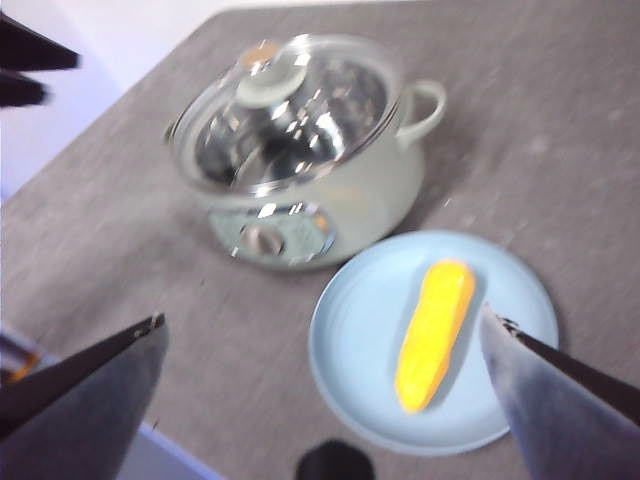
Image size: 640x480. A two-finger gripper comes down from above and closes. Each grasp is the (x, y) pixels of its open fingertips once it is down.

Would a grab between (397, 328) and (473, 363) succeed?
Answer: Yes

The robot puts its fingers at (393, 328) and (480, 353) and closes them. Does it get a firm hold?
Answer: Yes

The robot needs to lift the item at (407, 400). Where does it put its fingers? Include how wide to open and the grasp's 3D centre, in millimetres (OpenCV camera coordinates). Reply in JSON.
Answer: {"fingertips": [[402, 330], [469, 352]], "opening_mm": 58, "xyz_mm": [91, 87, 383]}

